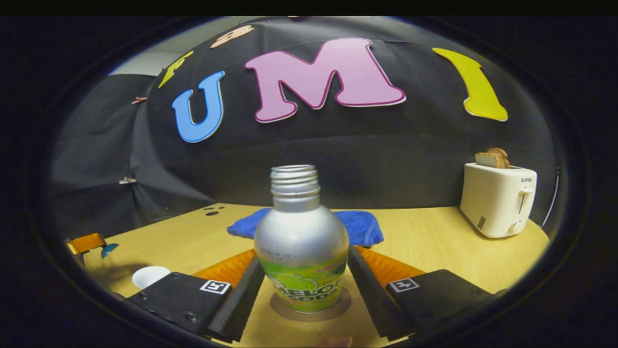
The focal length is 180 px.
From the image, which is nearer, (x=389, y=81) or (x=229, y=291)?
(x=229, y=291)

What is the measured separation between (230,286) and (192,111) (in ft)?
2.218

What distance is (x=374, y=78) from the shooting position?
33.2 centimetres

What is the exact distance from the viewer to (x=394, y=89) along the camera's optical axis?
0.326m

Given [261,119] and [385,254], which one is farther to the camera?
[261,119]

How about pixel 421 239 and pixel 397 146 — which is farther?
pixel 397 146

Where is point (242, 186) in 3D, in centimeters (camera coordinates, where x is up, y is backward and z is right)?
(-4.7, -56.4, -23.0)

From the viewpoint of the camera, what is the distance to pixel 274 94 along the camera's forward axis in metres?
0.417

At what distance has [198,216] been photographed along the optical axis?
21.96 inches

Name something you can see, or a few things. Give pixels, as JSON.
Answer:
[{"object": "white toaster", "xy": [498, 198]}, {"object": "white teacup", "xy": [151, 275]}]

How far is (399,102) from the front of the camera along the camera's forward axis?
334 millimetres

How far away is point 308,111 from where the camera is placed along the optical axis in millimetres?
411

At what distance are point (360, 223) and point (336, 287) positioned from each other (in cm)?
24.7

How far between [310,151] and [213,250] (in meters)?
0.365

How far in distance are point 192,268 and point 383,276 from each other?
1.099 ft

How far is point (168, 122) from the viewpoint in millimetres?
521

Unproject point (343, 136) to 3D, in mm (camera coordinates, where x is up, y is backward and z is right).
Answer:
(104, -407, 85)

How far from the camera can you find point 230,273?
3.72 inches
